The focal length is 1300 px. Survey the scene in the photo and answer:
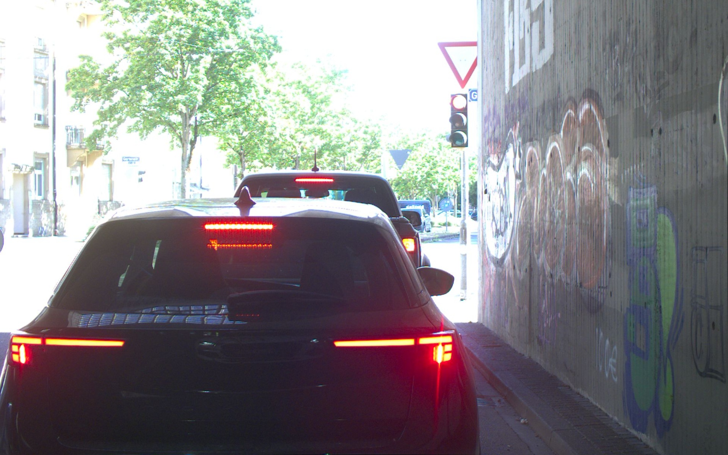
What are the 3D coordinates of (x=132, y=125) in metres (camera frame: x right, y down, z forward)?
(-10.08, -4.27, 57.11)

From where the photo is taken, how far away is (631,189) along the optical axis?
27.3ft

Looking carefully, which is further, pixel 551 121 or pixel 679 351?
pixel 551 121

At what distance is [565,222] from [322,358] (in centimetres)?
666

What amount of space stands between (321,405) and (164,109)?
2001 inches

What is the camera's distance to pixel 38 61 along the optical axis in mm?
57811

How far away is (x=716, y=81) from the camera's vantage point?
6433 millimetres

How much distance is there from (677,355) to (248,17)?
50014 mm

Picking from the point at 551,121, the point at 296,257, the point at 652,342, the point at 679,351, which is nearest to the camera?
the point at 296,257

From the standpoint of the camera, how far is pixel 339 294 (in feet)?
14.6

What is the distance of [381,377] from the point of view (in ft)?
14.3

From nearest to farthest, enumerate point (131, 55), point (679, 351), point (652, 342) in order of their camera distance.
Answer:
point (679, 351) < point (652, 342) < point (131, 55)

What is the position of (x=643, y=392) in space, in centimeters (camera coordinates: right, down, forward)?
(172, 103, 791)

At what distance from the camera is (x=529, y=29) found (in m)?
12.6

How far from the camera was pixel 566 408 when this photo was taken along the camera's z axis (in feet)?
30.7

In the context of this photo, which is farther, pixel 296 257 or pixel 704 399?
pixel 704 399

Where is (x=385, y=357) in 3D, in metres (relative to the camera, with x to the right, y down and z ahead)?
(0.08, 0.45, 4.42)

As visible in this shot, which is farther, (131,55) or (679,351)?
(131,55)

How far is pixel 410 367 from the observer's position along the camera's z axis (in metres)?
4.41

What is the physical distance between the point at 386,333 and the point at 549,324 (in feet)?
23.7

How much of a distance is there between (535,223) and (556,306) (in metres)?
1.37

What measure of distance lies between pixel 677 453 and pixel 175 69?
180 feet

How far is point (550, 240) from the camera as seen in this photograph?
1144 centimetres
